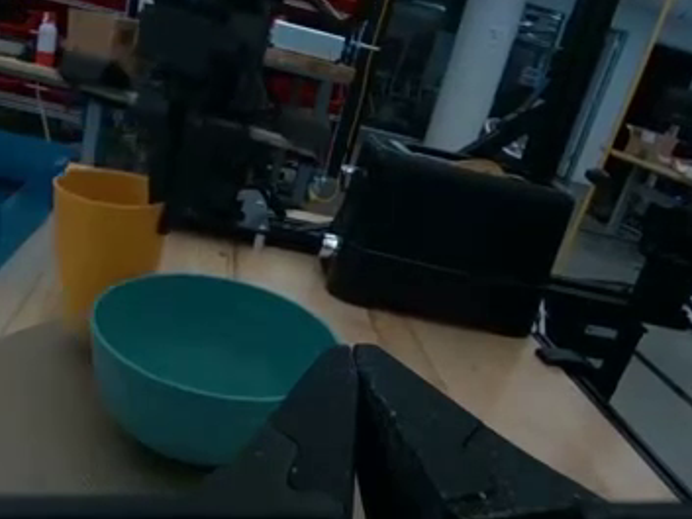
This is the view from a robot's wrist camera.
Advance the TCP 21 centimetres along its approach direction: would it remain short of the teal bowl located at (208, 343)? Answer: yes
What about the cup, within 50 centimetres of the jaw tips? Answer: yes
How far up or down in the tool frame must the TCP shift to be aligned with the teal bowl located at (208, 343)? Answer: Move the gripper 14.4 centimetres down.
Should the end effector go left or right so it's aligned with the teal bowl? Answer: I'd say left.
